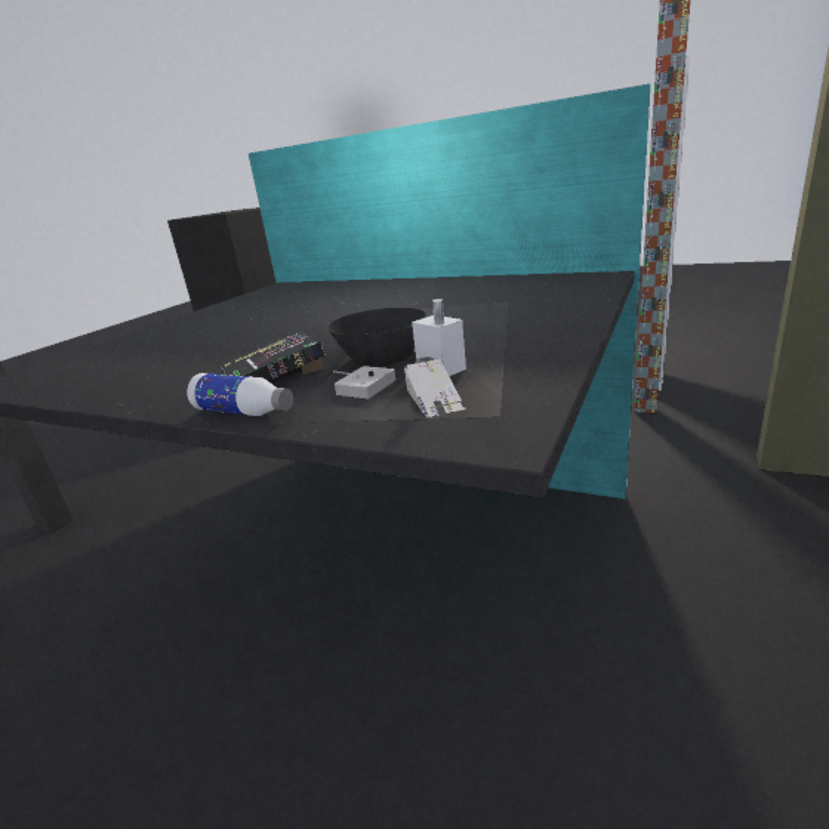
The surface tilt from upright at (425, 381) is 70°.
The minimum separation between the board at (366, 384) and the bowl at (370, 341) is 0.03 m.
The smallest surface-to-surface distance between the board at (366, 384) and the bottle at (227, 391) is 0.07 m.
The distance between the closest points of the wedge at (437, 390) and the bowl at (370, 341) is 0.10 m.
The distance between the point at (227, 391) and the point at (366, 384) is 0.19 m.
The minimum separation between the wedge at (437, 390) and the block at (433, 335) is 0.02 m.
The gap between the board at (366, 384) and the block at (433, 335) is 0.05 m.
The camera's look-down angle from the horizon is 24°.
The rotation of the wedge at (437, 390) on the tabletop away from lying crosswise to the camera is 76°.
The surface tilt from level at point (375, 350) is 62°.
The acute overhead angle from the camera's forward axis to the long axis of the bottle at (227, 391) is 61°.
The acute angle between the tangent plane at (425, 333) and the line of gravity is 1°.
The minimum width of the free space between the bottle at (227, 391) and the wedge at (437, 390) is 0.16 m.
